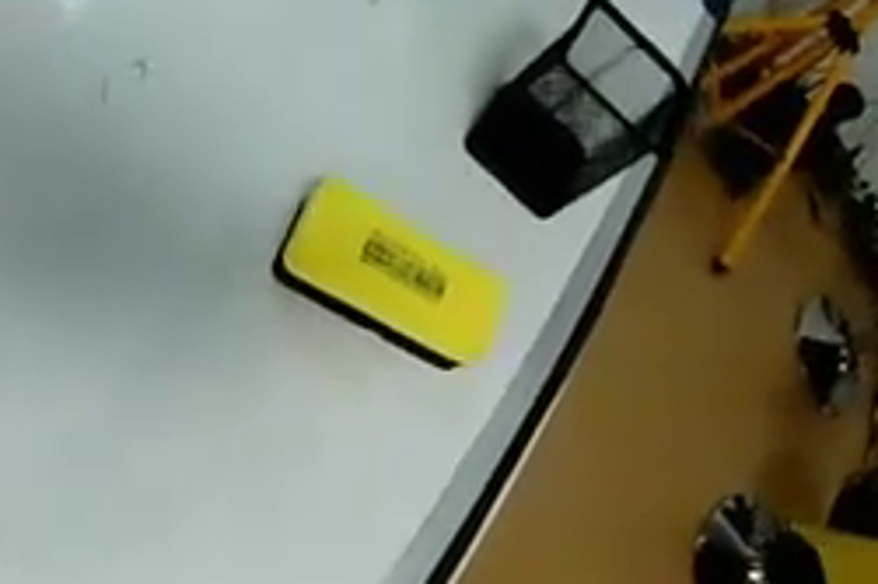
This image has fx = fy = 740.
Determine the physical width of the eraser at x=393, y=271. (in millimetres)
54 mm
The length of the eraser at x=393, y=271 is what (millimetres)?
117 mm
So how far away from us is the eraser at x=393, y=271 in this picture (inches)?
13.7 in
